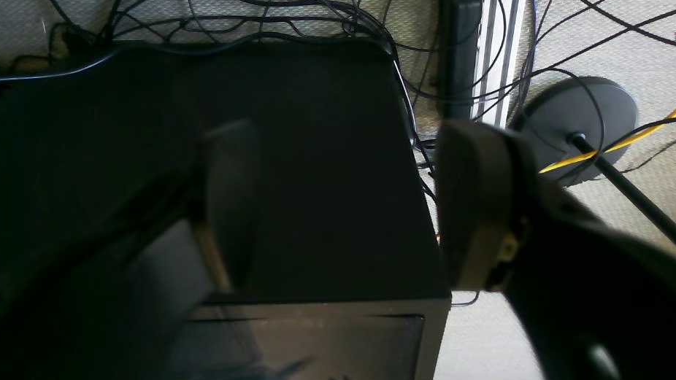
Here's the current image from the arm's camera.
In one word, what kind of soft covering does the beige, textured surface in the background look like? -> Carpet.
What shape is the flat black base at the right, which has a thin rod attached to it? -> The base is round, like a disc.
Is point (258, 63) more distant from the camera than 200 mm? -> Yes
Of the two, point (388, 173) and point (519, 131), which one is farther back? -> Point (519, 131)
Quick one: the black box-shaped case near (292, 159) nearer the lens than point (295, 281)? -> No
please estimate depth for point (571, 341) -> 71 mm
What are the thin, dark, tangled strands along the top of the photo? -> They are black cables or wires.
